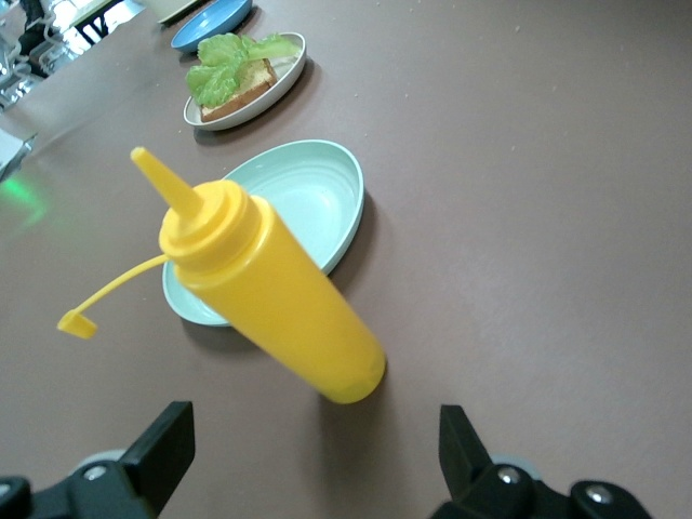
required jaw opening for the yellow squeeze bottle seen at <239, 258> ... 4cm
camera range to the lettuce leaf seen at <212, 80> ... 58cm
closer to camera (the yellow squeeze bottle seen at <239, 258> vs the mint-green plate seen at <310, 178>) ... the yellow squeeze bottle
